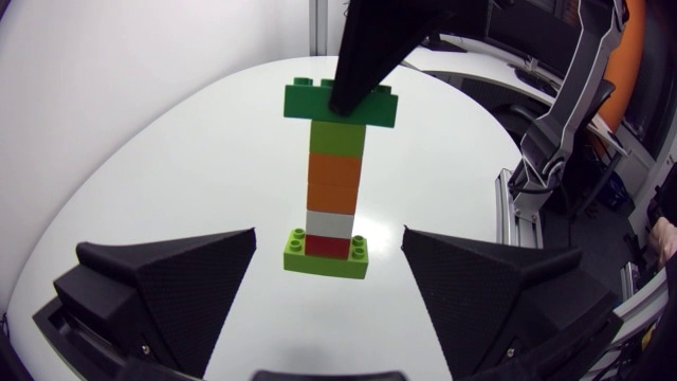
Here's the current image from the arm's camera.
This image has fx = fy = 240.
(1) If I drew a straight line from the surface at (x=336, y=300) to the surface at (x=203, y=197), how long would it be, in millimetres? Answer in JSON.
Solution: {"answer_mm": 271}
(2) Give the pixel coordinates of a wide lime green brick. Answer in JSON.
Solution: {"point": [322, 260]}
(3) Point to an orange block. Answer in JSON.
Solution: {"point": [337, 182]}
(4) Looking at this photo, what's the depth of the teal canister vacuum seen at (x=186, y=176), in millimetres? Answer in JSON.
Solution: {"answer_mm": null}
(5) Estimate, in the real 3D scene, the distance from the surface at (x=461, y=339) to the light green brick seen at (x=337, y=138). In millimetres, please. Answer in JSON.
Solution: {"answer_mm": 113}
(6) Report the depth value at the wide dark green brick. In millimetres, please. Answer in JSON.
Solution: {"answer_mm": 127}
